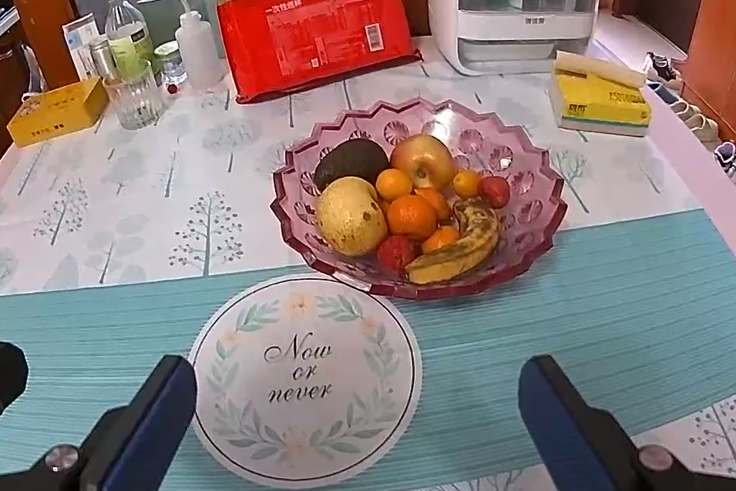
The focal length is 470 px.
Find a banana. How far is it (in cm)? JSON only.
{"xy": [471, 253], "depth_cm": 38.8}
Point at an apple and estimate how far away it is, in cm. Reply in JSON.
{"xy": [423, 160], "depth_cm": 46.2}
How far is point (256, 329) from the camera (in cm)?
41.4
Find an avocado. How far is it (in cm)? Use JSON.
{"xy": [352, 162], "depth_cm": 45.4}
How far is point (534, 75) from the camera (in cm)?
69.4
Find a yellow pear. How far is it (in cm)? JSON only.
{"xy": [350, 216], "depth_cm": 39.6}
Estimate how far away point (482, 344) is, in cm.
38.8
